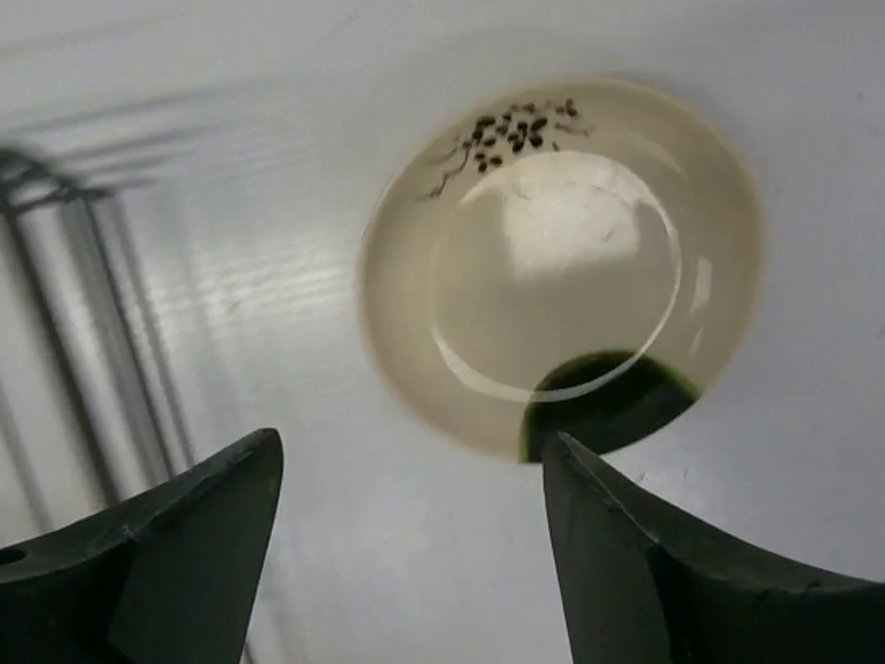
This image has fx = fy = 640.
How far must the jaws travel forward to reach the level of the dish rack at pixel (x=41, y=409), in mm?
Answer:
The dish rack at pixel (x=41, y=409): 84mm.
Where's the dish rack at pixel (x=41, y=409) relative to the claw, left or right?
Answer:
Looks like left.
